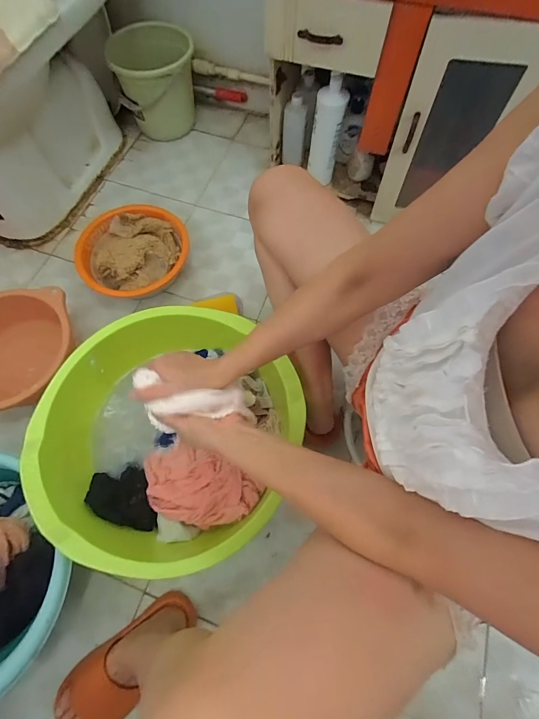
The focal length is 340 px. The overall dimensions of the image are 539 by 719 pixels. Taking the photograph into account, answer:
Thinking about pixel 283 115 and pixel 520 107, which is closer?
pixel 520 107

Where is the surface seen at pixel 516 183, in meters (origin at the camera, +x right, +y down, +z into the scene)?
(0.162, -0.117, 0.226)

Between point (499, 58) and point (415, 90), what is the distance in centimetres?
13.6

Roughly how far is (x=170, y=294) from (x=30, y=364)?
371 millimetres

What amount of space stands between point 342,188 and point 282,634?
1.029 meters

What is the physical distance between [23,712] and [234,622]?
575 millimetres

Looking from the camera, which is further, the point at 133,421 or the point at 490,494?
the point at 133,421

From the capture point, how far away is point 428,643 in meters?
0.308

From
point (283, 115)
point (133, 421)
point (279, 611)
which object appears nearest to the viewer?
point (279, 611)

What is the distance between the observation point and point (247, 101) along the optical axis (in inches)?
42.37

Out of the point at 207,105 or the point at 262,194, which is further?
the point at 207,105

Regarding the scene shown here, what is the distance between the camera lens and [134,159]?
102.9 cm

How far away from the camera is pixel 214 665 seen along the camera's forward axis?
0.255 metres

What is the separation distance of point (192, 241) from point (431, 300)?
741 mm

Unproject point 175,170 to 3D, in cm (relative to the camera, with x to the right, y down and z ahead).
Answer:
(-29.0, -58.0, 101.4)

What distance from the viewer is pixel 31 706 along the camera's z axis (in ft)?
1.832

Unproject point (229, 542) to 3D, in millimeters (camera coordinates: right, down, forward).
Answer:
(-61, 268, 508)

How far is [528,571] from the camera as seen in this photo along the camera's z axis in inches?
8.45

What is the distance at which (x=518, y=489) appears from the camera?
21.4 cm

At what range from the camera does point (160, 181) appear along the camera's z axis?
0.996 metres

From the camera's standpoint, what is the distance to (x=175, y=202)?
3.222 feet

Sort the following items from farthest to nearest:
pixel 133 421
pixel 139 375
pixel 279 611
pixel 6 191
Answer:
1. pixel 6 191
2. pixel 133 421
3. pixel 139 375
4. pixel 279 611

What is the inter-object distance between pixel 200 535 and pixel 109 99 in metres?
1.197
